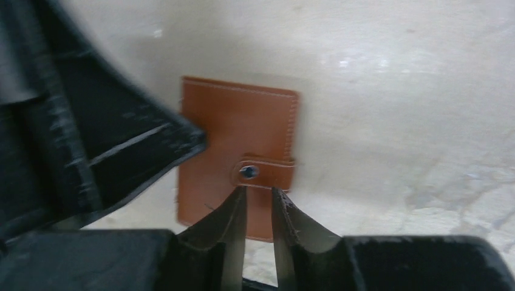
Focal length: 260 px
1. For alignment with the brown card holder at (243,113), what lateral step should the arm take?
left 1 centimeter
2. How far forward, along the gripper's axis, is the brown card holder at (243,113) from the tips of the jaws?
4 centimeters
